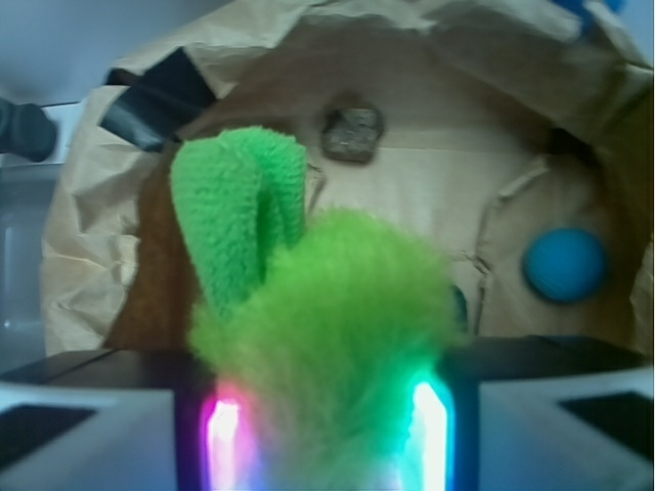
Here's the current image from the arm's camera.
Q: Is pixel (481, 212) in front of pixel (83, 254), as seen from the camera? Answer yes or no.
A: No.
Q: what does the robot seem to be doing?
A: picking up a fuzzy green object
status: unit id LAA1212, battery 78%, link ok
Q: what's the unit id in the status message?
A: the unit id is LAA1212.
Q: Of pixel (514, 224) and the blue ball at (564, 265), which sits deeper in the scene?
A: Pixel (514, 224).
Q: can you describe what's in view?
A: a gripper with glowing pink and teal lights is holding a fuzzy green object over crumpled brown paper. a folded green cloth, a small rough brownish lump and a blue ball are lying on the paper. there's also a piece of shiny black material near the upper left.
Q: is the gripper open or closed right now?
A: it's partly closed, with its fingers around something fuzzy and green.
